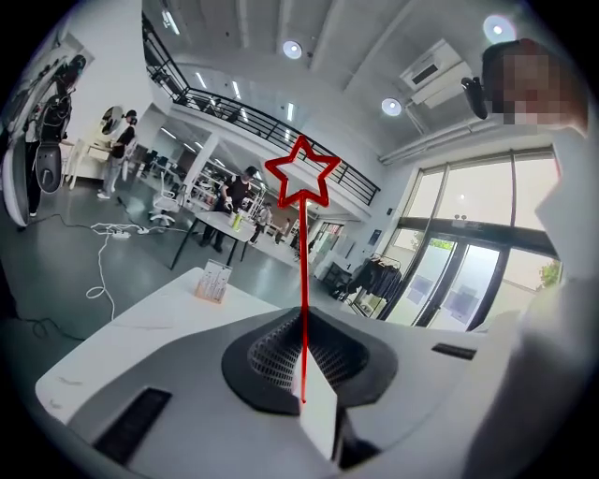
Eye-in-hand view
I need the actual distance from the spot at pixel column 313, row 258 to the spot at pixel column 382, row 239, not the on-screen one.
Just about 2.65 m.
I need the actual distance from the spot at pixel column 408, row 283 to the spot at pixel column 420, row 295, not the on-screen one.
Just about 0.37 m.
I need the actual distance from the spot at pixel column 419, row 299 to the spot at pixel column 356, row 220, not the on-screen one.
Just about 3.13 m.
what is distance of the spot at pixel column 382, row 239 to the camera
Looks like 3.31 m.
